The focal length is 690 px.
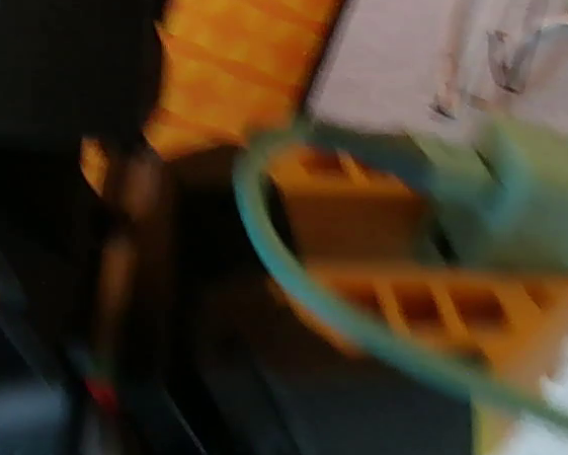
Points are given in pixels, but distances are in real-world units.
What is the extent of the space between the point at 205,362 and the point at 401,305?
38mm

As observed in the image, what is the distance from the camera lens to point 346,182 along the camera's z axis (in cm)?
15.5

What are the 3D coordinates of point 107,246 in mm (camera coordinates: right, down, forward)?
(-38, 4, 144)

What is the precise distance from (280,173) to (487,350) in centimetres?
6.3

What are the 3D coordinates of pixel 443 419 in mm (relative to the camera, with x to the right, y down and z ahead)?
(31, 36, 121)

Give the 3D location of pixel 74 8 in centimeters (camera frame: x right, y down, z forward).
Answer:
(-2.7, -2.9, 8.4)

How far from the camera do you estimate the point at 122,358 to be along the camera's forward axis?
0.12 m

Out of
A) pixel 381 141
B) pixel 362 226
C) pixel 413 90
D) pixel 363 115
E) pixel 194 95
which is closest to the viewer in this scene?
pixel 381 141

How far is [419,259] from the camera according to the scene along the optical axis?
154mm

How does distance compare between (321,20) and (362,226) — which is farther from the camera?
(321,20)

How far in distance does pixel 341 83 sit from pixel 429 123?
0.16 metres

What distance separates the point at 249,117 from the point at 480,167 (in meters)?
0.59

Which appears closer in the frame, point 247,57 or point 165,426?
point 165,426

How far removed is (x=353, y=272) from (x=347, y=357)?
0.02 metres

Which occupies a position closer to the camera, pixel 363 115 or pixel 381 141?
pixel 381 141

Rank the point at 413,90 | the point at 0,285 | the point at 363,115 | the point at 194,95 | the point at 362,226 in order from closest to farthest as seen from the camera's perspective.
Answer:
1. the point at 0,285
2. the point at 362,226
3. the point at 413,90
4. the point at 363,115
5. the point at 194,95

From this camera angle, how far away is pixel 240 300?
0.409ft

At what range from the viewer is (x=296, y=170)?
0.16 meters

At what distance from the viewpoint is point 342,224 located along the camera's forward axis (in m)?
0.15

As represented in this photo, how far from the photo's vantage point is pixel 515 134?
128mm

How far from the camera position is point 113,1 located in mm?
84

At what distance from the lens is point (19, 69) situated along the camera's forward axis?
8.8 centimetres

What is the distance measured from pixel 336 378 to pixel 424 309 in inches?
1.02
